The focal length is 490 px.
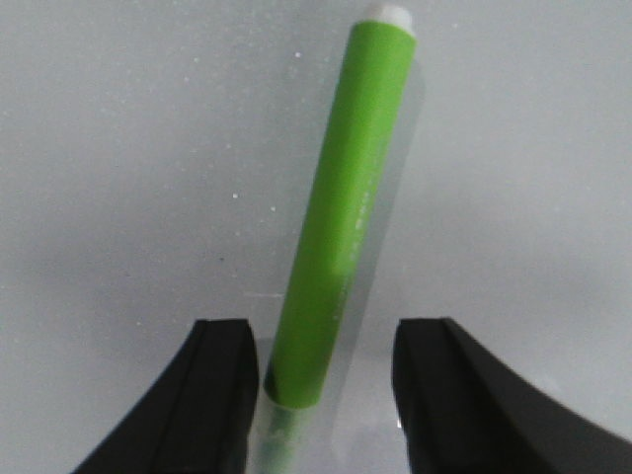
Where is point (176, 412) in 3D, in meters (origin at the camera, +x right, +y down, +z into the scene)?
(-0.023, 0.031, 0.081)

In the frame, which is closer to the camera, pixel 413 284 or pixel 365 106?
pixel 365 106

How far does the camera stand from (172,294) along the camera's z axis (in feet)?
0.446

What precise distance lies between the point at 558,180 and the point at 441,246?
33 millimetres

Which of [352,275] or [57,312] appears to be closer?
[352,275]

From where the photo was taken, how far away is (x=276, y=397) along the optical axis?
11.9cm

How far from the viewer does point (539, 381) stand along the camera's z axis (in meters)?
0.128

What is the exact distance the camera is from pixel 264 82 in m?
0.128

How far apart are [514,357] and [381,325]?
0.035 metres

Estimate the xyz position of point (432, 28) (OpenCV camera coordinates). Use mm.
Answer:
(30, -50, 123)

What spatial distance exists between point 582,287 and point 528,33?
0.065 meters

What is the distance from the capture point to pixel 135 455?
0.072m

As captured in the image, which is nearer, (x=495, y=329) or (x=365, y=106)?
(x=365, y=106)

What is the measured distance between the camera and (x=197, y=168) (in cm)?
13.2

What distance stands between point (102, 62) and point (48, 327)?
76 millimetres

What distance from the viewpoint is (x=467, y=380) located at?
0.290ft

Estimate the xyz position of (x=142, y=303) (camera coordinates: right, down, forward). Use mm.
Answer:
(-48, 22, 137)

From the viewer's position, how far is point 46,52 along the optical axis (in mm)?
133

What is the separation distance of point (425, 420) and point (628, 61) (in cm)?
10.0

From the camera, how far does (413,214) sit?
0.128 m
